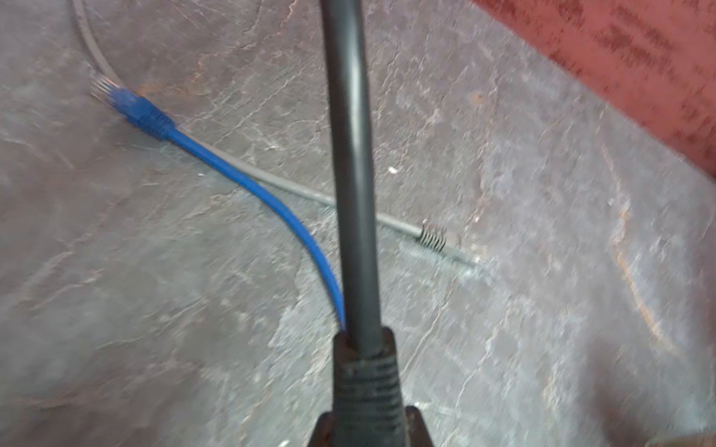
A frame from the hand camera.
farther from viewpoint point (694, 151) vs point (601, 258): point (694, 151)
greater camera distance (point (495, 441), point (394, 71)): point (394, 71)
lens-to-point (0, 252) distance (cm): 19.1
